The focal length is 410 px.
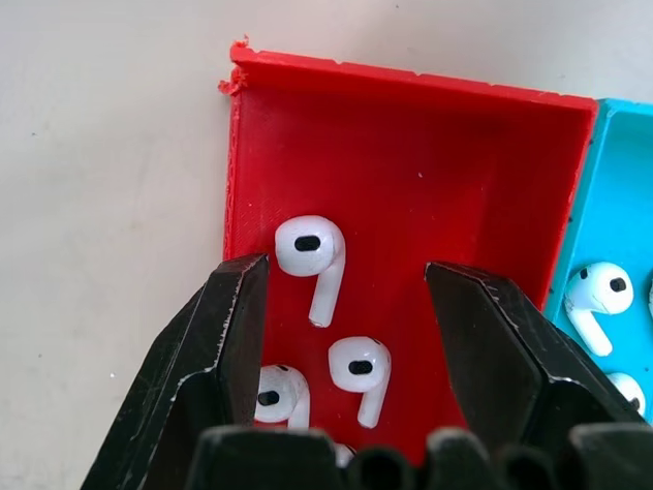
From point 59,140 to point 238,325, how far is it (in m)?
0.071

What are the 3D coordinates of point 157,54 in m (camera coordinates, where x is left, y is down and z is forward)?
(0.040, -0.045, 0.095)

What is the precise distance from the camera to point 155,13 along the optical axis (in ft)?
0.306

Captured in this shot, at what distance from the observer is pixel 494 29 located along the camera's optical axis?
0.333 feet

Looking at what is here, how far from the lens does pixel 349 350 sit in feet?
0.365

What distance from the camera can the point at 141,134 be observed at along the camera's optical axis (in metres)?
0.099

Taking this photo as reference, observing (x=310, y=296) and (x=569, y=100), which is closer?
(x=569, y=100)

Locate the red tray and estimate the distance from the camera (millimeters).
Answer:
(406, 152), 105 millimeters

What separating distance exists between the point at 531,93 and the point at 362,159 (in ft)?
0.134

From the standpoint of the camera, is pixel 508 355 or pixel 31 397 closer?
pixel 508 355

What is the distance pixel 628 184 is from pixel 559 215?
0.137 ft

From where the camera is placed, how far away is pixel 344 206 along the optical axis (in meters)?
0.106

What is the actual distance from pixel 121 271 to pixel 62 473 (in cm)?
6.9

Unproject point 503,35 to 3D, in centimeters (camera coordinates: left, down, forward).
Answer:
(-4.4, -5.3, 10.2)

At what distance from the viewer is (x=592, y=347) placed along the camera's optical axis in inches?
4.51

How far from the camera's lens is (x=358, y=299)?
0.111 meters

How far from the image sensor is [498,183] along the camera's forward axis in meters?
0.106
